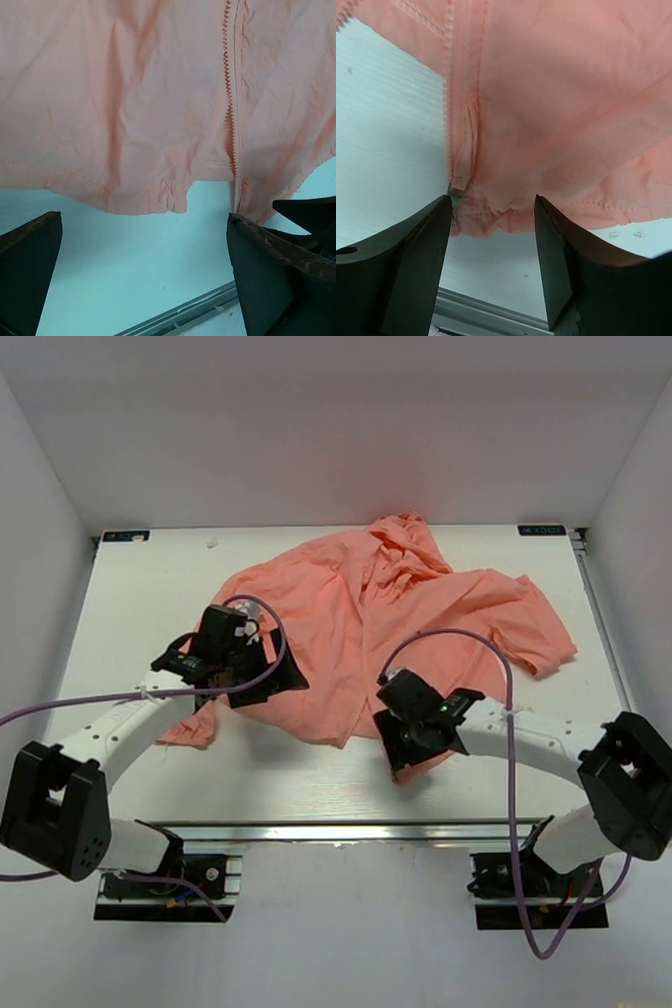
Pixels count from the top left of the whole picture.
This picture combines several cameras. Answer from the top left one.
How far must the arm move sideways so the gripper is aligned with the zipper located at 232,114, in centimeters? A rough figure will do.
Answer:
right by 8 cm
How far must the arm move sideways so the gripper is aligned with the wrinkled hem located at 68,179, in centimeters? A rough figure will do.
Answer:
left by 6 cm
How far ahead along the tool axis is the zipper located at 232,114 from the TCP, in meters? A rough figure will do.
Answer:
about 0.15 m
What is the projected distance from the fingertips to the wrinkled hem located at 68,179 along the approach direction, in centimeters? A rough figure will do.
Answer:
about 6 cm
